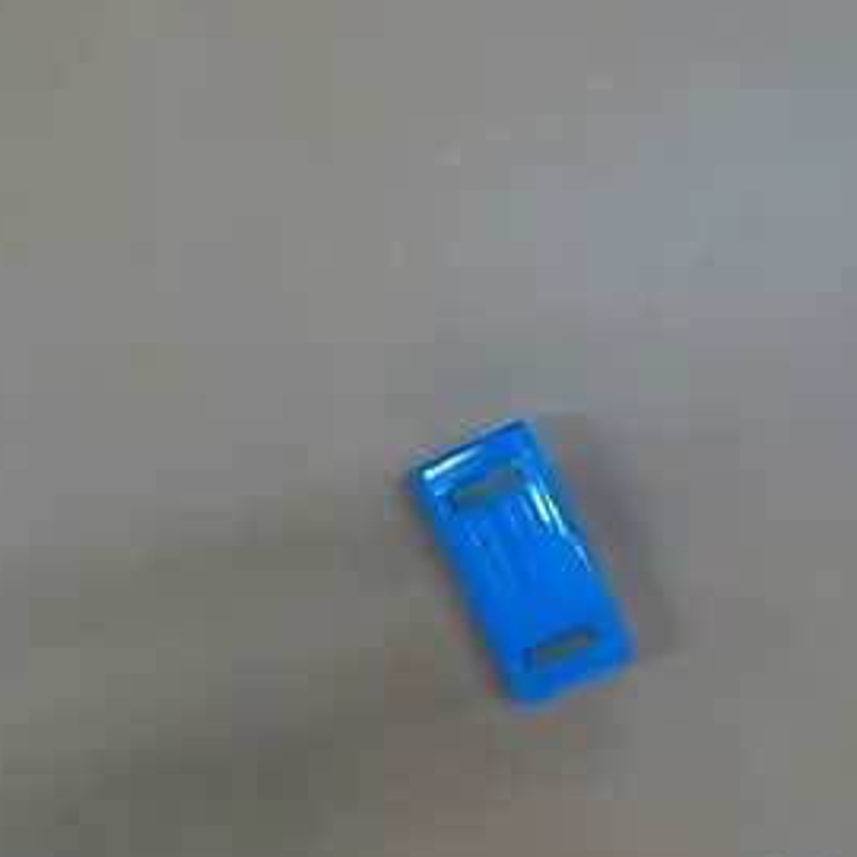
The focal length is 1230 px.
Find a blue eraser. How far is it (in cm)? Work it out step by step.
Position in the image: (490, 493)
Edge pixels: (466, 444), (578, 679)
Size in the image = sqrt((578 - 466)^2 + (679 - 444)^2) = 260 px
Actual size: about 10.5 cm
Distance = focal length * actual size / size in the image = 1230 * 10.5 / 260 = 49.7 cm
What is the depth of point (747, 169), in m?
0.508
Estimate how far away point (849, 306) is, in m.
0.510
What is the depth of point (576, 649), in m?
0.495
